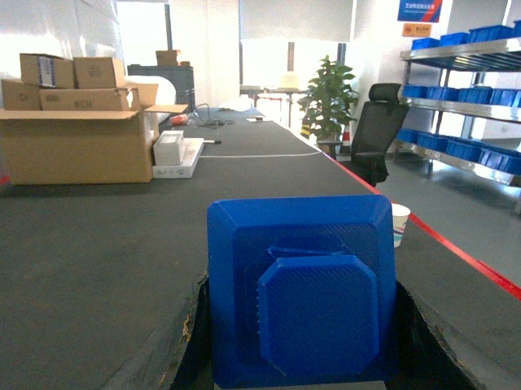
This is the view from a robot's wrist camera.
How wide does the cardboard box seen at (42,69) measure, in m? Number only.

0.099

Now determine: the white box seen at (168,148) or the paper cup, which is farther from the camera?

white box

